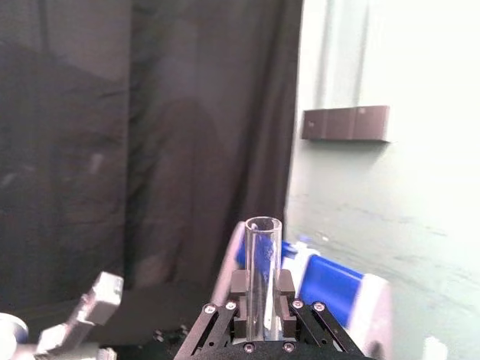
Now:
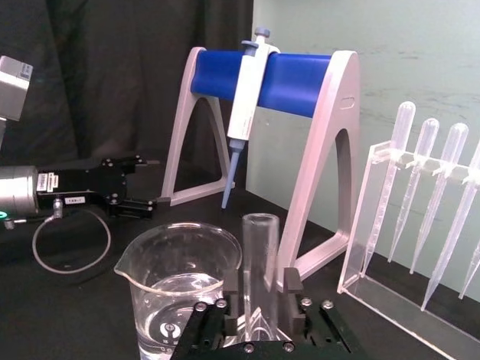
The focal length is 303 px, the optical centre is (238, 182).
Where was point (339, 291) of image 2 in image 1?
out of view
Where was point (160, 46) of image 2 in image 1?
[209, 194]
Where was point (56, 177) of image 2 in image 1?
[115, 355]
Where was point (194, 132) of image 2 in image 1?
hidden
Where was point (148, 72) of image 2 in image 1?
[195, 215]
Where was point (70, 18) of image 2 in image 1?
[141, 175]
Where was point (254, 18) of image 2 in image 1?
[292, 171]
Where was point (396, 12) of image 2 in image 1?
[420, 193]
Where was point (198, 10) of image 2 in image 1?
[244, 166]
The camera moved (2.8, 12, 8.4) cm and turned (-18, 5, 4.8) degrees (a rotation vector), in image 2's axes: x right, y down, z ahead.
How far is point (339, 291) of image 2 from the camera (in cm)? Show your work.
Same point in image 1: out of view, so can't triangulate
Estimated depth ≈ 37.5 cm
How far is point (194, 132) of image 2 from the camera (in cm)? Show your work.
Same point in image 1: hidden, so can't triangulate
Estimated depth ≈ 93.5 cm
